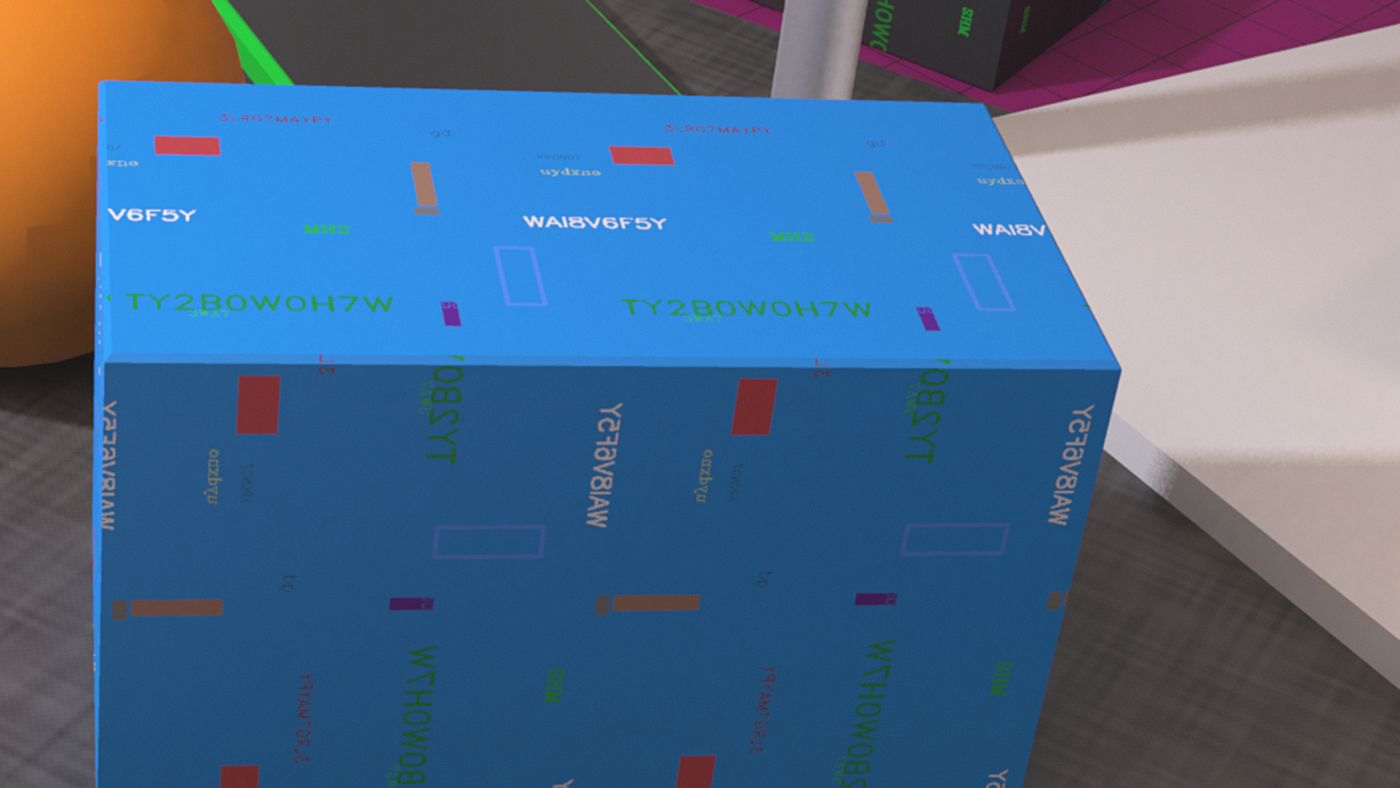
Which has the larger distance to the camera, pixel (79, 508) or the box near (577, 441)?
Pixel (79, 508).
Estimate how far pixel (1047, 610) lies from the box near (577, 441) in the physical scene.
68 millimetres.
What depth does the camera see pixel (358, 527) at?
352 millimetres.
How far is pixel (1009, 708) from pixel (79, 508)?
138 millimetres.
